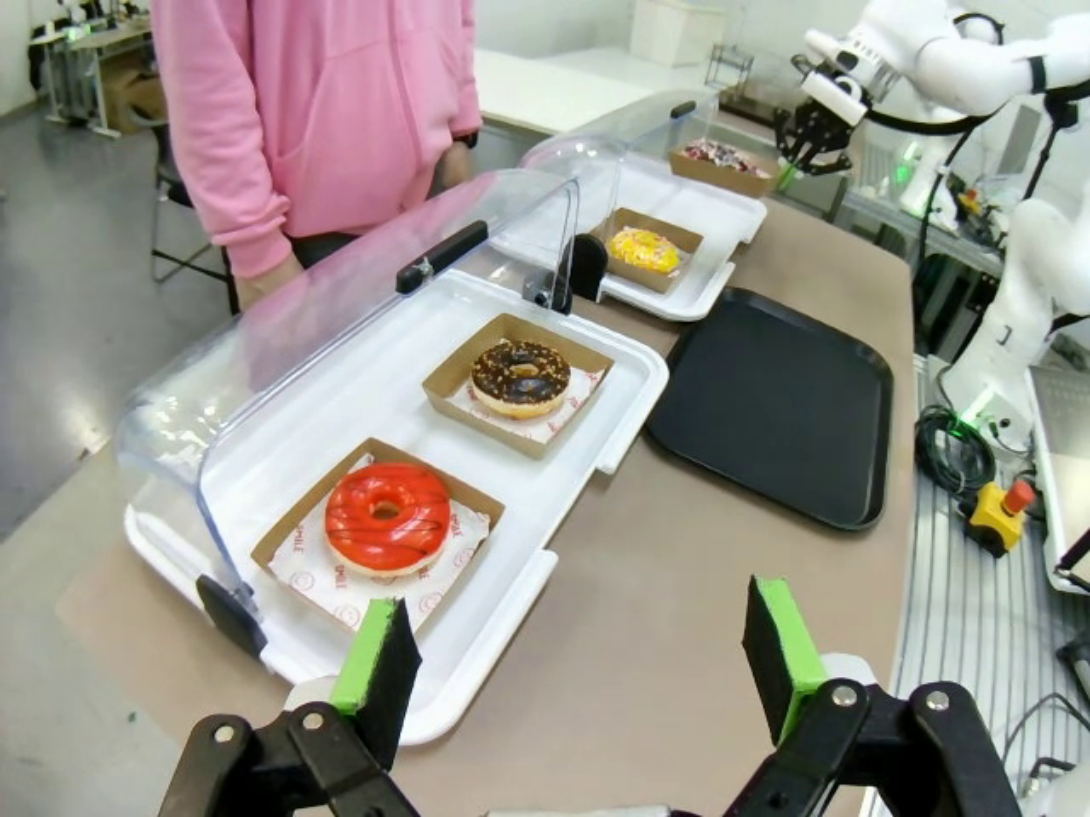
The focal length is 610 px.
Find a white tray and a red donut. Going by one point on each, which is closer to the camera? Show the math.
White tray: pixel (377, 373), depth ≈ 57.6 cm
Red donut: pixel (387, 511), depth ≈ 43.2 cm
Compare the depths: 43.2 < 57.6
Closer to the camera: red donut
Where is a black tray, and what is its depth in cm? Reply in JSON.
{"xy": [777, 400], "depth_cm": 63.4}
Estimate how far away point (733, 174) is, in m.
0.703
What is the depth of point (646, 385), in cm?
58.5
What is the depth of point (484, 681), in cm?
39.1
